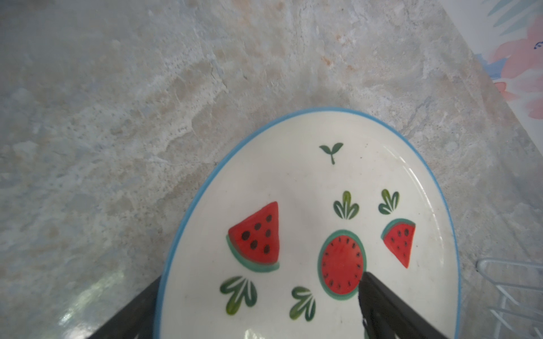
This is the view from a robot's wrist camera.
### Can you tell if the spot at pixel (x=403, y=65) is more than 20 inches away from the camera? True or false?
false

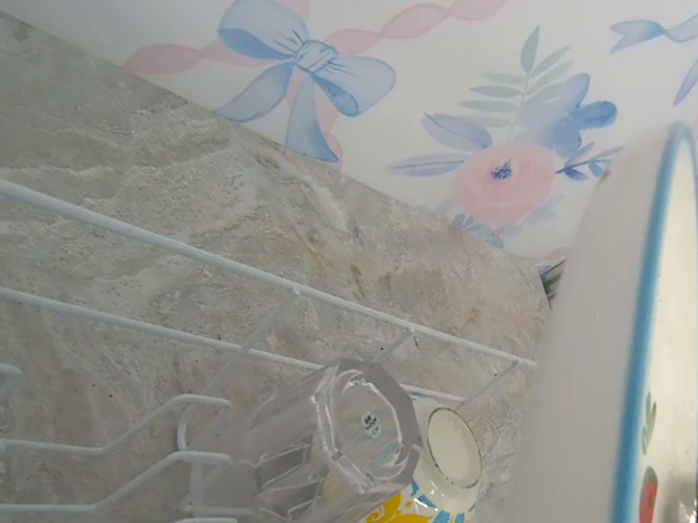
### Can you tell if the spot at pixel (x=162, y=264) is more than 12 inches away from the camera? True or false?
true

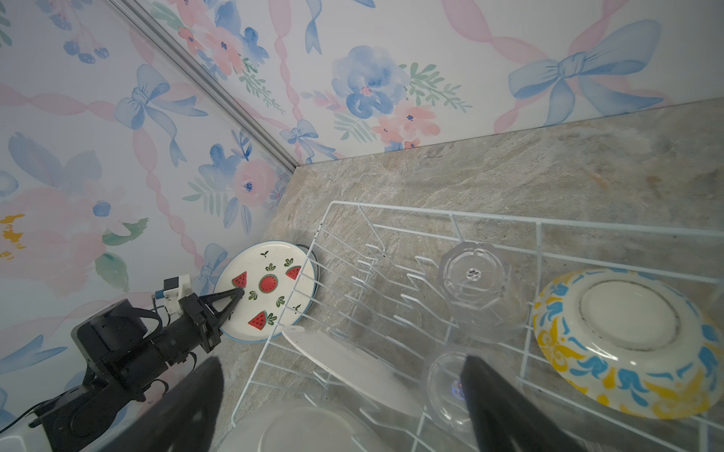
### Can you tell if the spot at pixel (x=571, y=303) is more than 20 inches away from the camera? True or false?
false

